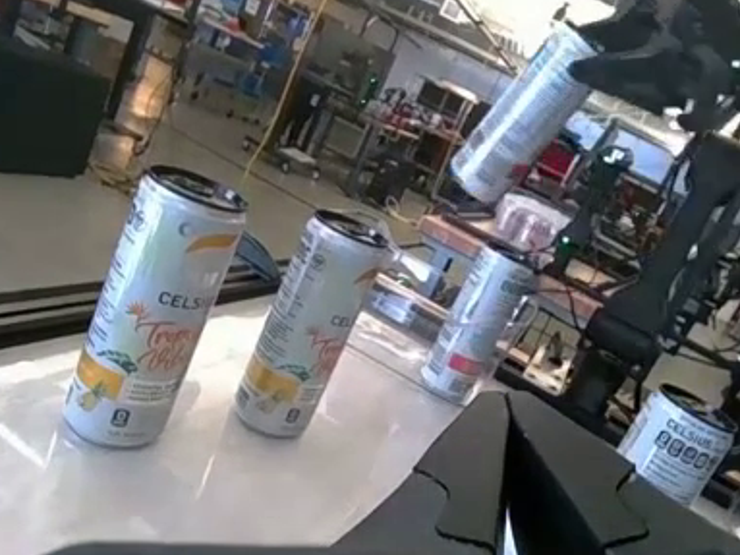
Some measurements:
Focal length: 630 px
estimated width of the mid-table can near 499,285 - 57 mm
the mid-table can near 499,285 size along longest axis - 164 mm
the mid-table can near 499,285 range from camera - 621 mm
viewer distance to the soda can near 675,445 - 387 mm
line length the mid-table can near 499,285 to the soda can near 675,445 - 274 mm
